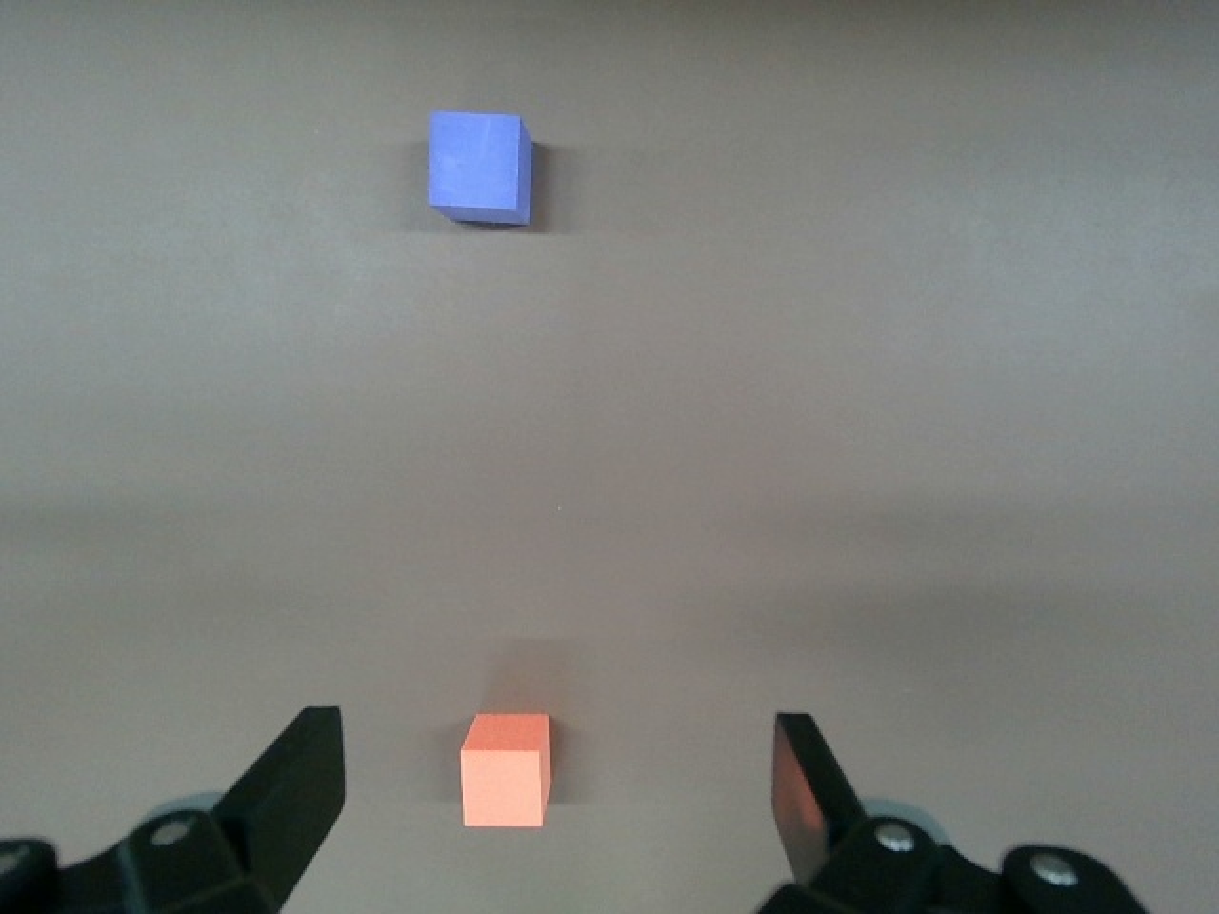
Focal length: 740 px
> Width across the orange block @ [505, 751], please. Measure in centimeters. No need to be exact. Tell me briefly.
7 cm or so.
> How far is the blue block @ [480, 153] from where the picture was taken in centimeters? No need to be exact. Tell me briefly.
Estimated at 48 cm.
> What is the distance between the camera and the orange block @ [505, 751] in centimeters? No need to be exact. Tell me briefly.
The depth is 56 cm.
